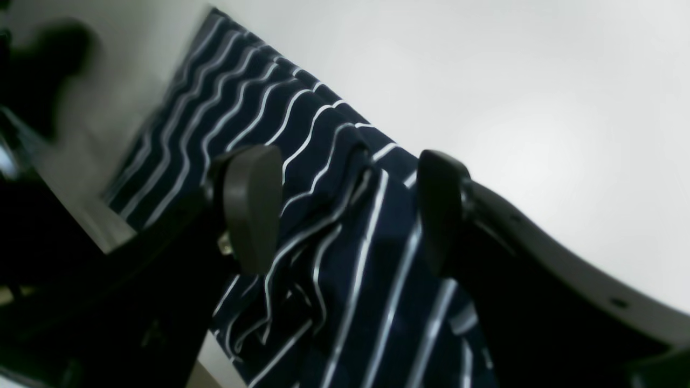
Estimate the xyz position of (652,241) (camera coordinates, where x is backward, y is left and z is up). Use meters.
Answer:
(-0.156, -0.164, -0.025)

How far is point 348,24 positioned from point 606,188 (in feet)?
0.67

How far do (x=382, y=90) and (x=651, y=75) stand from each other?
153 mm

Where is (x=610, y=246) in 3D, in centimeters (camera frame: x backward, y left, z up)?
(-16.3, -14.8, -2.9)

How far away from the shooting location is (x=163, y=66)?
31.1cm

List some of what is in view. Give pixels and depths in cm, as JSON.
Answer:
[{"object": "t-shirt", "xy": [345, 281], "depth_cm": 21.7}]

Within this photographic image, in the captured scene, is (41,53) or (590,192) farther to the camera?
(41,53)

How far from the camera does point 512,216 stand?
0.242ft

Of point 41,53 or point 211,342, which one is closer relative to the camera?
point 211,342

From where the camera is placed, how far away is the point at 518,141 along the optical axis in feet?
0.60

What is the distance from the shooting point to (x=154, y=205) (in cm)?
30.7

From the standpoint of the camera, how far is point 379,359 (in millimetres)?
209

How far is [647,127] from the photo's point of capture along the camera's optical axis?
0.520ft

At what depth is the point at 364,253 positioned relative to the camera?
0.21 meters

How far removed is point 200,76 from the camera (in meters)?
0.29

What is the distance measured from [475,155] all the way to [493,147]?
0.45 inches

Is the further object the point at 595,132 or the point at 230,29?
the point at 230,29

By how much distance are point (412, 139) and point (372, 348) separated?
15.2 cm
